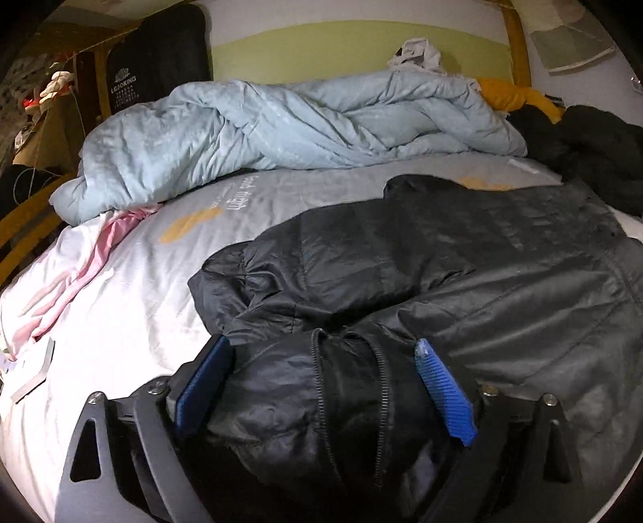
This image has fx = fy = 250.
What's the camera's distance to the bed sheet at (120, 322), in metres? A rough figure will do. I'd say 0.21 m.
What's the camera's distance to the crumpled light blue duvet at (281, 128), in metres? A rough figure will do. I'd say 0.51 m.
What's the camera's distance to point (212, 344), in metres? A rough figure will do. I'd say 0.10 m.
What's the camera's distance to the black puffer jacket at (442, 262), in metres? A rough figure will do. I'd say 0.15 m.
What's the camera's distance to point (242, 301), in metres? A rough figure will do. I'd say 0.15 m.
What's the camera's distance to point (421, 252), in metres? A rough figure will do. I'd say 0.15 m.
